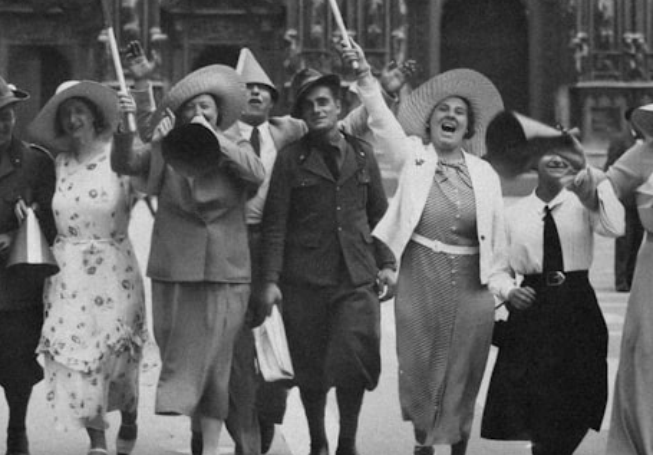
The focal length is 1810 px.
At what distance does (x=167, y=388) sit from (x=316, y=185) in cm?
124

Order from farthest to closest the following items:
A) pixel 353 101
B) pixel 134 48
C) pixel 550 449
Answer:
pixel 353 101 > pixel 134 48 > pixel 550 449

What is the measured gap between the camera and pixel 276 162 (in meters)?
9.12

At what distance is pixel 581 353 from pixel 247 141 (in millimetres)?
2328

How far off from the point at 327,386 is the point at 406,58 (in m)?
28.0

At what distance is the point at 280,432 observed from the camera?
34.0 feet

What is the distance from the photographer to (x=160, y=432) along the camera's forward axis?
10341mm

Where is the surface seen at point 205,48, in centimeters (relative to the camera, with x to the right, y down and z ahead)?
(-246, -366, 3686)

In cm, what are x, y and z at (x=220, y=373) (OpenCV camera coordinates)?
(-52, 71, 885)

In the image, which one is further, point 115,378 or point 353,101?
point 353,101

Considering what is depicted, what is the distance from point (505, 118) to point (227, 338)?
173 centimetres

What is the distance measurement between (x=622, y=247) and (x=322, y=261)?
924 cm

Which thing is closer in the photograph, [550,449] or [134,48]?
[550,449]

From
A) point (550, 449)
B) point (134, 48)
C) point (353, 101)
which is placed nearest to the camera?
point (550, 449)

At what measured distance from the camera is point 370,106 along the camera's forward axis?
29.7ft

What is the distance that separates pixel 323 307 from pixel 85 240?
1231 mm

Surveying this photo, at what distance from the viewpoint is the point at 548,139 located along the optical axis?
820 centimetres

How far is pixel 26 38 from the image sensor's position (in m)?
36.7

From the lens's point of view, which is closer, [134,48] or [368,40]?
[134,48]

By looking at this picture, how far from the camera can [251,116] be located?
33.0ft

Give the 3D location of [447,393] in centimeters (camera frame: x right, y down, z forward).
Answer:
(57, 79, 860)

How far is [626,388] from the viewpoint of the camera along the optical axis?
26.5 ft

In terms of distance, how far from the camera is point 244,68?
32.8 feet
